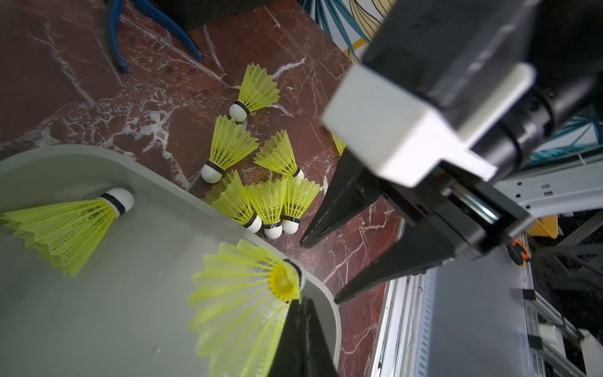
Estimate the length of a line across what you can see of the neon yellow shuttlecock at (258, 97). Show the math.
Real size ≈ 5.2 cm
Edge pixels: (240, 90), (272, 104)
Size in the image = √((272 - 240)² + (104 - 90)²) = 35 px
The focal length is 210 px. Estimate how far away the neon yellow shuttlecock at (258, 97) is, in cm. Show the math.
Depth = focal length × real size / size in the image = 210 × 5.2 / 35 = 31.2 cm
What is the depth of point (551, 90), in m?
0.115
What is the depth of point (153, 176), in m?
0.204
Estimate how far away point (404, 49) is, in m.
0.055
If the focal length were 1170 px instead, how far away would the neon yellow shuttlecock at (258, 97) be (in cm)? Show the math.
Depth = focal length × real size / size in the image = 1170 × 5.2 / 35 = 173.8 cm
